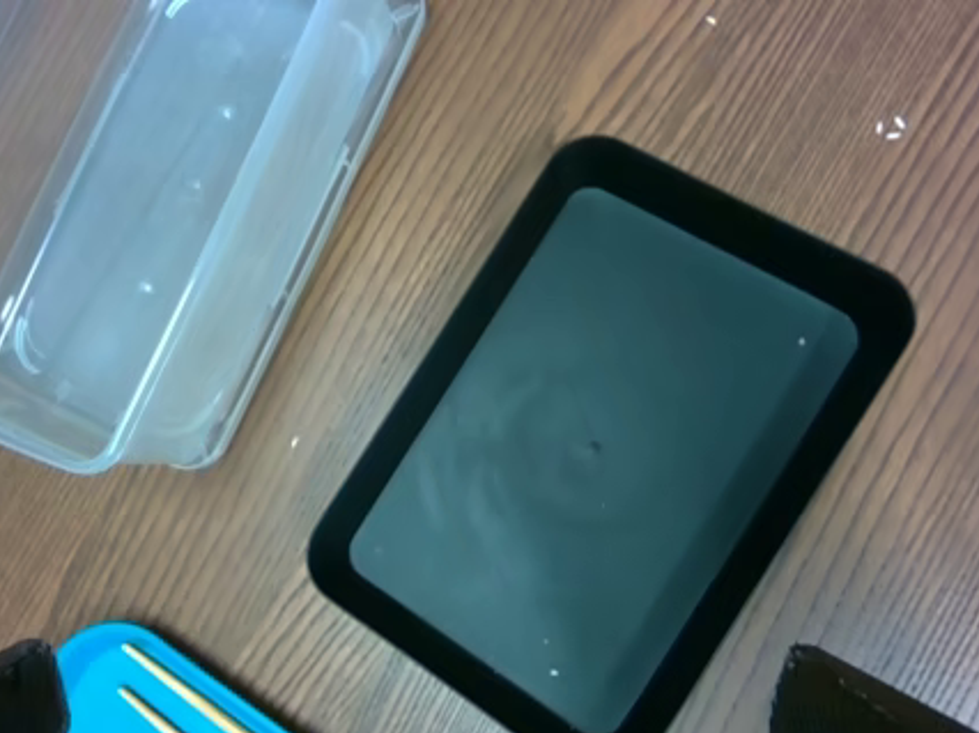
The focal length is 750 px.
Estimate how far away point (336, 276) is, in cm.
43.3
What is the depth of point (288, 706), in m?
0.40
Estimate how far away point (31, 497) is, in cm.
45.5
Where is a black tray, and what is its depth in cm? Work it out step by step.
Pixel: (607, 460)
Edges: (453, 687), (757, 210)
Size in pixels = sqrt((757 - 453)^2 + (687 - 210)^2) = 566 px
Actual size: about 28.0 cm
Distance from the camera = focal length * actual size / size in pixels = 750 * 28.0 / 566 = 37.1 cm
